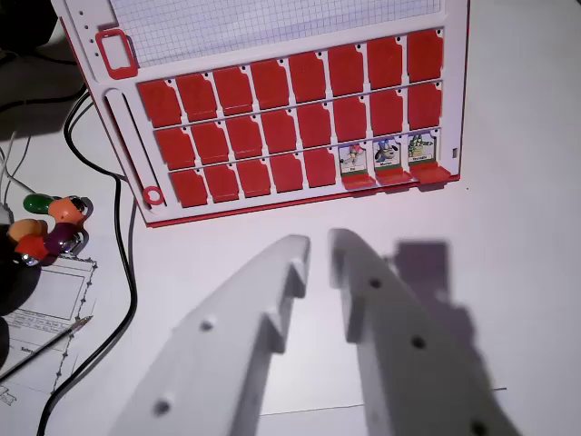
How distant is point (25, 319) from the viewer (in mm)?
303

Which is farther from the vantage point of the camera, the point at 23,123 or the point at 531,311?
the point at 23,123

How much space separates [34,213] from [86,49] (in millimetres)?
188

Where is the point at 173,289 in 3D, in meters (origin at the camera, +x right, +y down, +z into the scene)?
(-0.112, 0.079, 0.298)

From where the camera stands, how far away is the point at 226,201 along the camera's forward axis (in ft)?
0.996

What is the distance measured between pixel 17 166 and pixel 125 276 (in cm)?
20.3

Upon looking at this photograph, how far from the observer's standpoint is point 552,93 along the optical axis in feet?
1.060

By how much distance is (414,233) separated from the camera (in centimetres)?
29.1

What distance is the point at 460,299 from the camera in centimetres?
26.8

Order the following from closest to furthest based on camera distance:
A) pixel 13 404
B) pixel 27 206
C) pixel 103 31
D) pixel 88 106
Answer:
pixel 103 31 < pixel 13 404 < pixel 27 206 < pixel 88 106

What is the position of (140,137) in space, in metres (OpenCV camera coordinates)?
(-0.132, -0.060, 0.275)

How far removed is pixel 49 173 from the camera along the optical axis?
1.170ft

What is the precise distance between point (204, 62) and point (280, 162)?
3.98 inches

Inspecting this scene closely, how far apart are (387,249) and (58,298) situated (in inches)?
12.55

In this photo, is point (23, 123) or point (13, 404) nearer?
point (13, 404)

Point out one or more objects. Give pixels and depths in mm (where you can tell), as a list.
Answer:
- red board [272, 204]: 308 mm
- printed sheet [45, 300]: 307 mm
- black cable [127, 263]
- small picture card [352, 159]: 288 mm

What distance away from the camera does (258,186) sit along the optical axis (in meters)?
0.297

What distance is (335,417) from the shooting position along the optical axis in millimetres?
248
